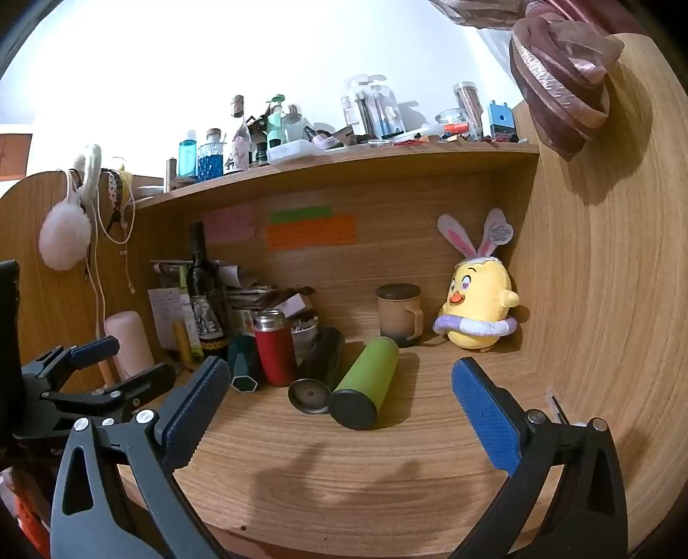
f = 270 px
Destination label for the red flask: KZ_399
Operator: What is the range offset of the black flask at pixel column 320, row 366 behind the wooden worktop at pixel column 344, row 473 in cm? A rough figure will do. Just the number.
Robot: 15
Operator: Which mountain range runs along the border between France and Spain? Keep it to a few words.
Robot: The Pyrenees
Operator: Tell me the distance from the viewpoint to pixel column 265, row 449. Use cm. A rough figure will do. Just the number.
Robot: 28
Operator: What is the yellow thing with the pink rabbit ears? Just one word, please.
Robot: Plushie
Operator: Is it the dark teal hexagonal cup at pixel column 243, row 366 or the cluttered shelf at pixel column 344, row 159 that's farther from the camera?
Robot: dark teal hexagonal cup
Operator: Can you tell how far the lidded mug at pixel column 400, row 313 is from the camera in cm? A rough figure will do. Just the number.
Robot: 51
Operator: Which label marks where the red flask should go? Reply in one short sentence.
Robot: The red flask should go to the place labelled KZ_399.
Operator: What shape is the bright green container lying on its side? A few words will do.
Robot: A long cylinder
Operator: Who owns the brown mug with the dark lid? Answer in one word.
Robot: Unknown
